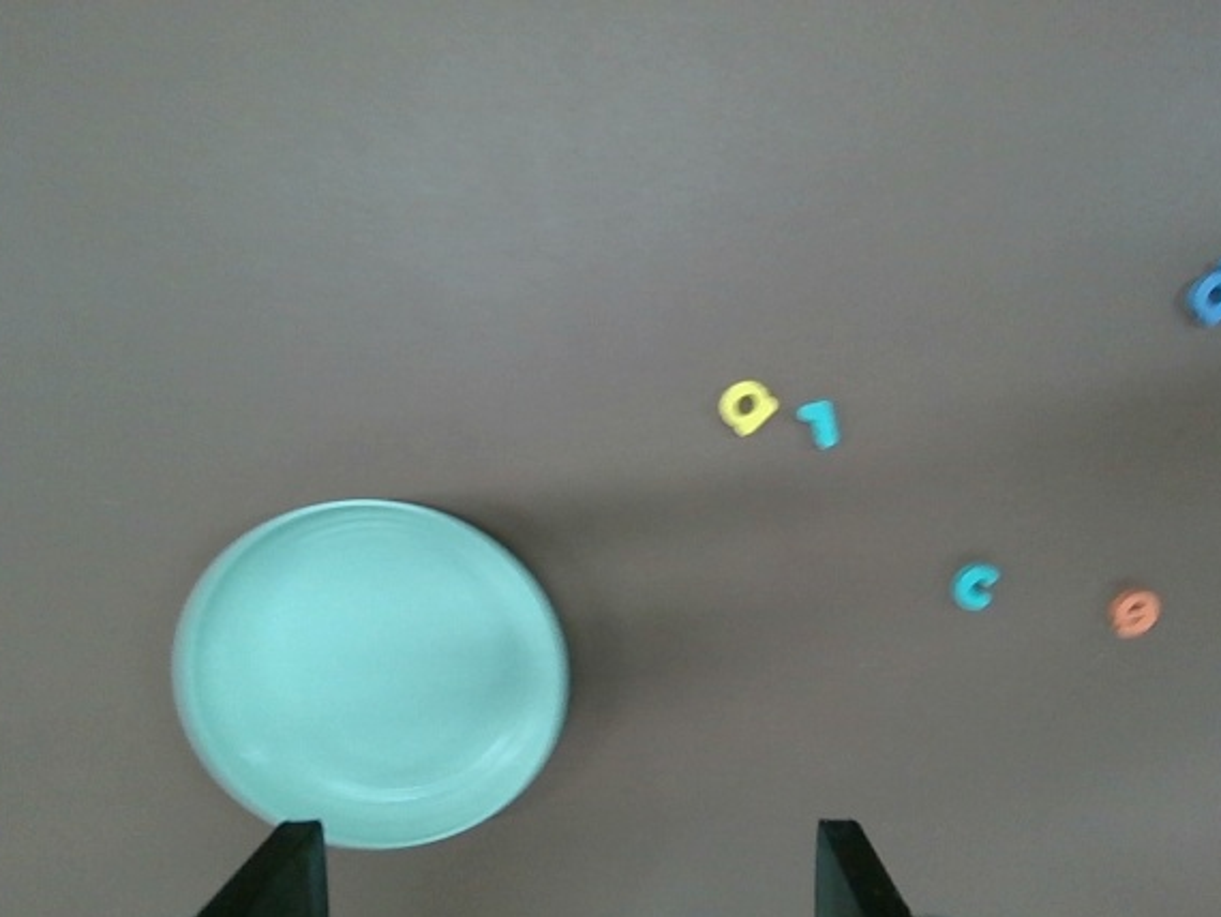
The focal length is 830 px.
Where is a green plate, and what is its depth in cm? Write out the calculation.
Position in the image: (369, 654)
Edge pixels: (174, 673), (566, 673)
Size in pixels = 566 - 174 = 392 px
Physical size ≈ 20.1 cm
Depth = focal length * physical size / size in pixels = 830 * 20.1 / 392 = 42.6 cm
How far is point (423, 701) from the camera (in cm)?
46.0
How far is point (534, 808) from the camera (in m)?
0.486
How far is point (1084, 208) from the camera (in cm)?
42.9
